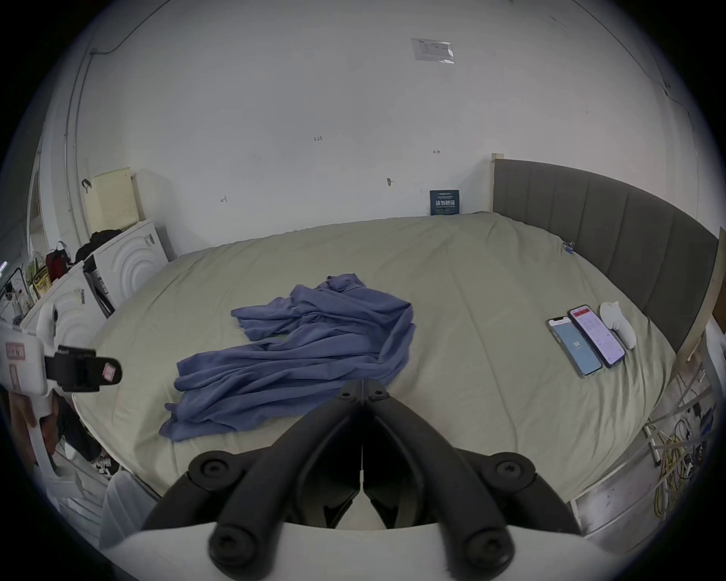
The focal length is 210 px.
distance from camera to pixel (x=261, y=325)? 0.397m
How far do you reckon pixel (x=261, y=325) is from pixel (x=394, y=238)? 0.556m
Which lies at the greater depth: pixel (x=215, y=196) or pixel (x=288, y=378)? Pixel (x=215, y=196)
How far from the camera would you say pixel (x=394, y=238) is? 0.768m
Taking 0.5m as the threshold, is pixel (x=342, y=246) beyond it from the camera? Yes
